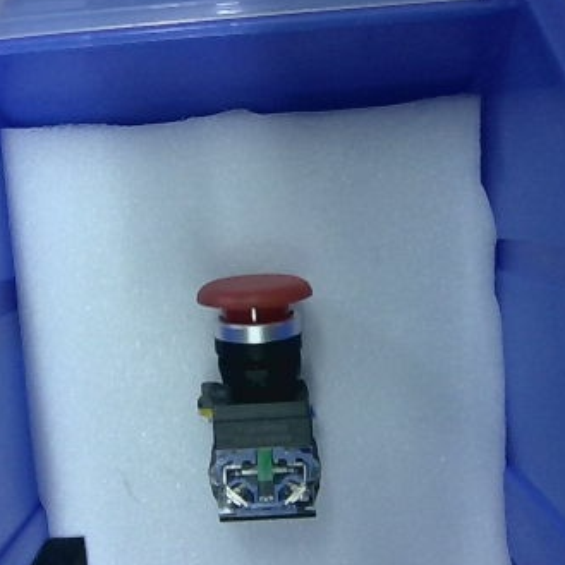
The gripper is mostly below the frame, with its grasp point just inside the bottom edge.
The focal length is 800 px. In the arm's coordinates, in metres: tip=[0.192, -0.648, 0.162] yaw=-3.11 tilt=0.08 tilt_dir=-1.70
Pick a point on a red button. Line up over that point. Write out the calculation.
Red button: at (249, 297)
Going straight down, the gripper lands at: (313, 431)
Error right in the picture: about -0.020 m
Error up in the picture: about 0.045 m
Picture right, in the arm's axes = (cos(yaw), sin(yaw)) = (cos(-3.11), sin(-3.11)) = (-1.000, -0.032)
Picture up, in the arm's axes = (-sin(yaw), cos(yaw)) = (0.032, -1.000)
Move = error right * picture right + error up * picture up = -0.020 * (-1.000, -0.032) + 0.045 * (0.032, -1.000) = (0.021, -0.044) m
New position = tip + move = (0.192, -0.648) + (0.021, -0.044) = (0.213, -0.692) m
Length of the move = sqrt(0.021^2 + (-0.044)^2) = 0.049 m
Lined up to begin with (within 0.02 m)? 0.049 >= 0.02, so no
